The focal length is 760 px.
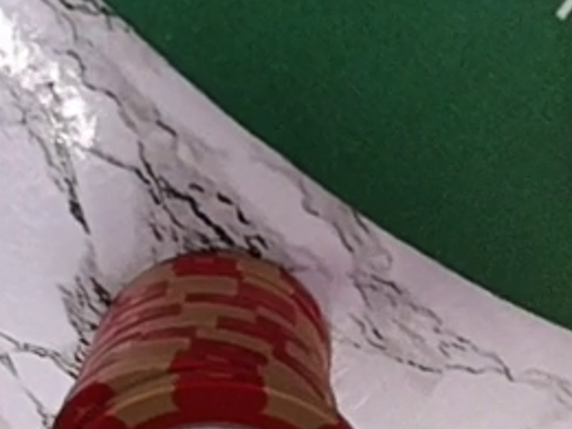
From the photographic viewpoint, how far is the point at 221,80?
0.111 metres

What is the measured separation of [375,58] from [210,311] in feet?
0.142

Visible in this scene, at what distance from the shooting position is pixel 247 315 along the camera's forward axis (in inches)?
4.13

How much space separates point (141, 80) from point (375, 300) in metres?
0.054

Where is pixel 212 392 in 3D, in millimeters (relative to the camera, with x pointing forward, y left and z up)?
(88, 8, -21)

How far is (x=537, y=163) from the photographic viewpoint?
0.117 meters

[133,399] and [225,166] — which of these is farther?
[225,166]

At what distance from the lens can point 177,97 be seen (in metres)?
0.114

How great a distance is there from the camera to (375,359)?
134mm

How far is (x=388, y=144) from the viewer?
115mm

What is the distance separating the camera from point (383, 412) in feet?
0.456

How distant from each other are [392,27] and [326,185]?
2.6 cm

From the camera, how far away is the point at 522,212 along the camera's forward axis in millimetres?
120

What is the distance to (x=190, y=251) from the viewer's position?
0.410 feet

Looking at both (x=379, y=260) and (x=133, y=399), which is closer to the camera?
(x=133, y=399)

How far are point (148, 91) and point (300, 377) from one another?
4.9cm

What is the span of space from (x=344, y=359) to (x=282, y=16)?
0.062 meters

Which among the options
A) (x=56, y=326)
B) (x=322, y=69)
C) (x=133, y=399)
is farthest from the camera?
(x=56, y=326)

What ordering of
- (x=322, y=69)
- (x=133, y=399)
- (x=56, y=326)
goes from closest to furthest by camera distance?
(x=133, y=399) → (x=322, y=69) → (x=56, y=326)

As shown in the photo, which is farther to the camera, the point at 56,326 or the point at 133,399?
the point at 56,326

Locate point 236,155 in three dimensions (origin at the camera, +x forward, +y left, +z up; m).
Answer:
(0.118, 0.008, 0.009)

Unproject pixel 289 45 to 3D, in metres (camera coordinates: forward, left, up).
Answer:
(0.109, -0.001, 0.025)

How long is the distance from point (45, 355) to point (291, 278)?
0.048m
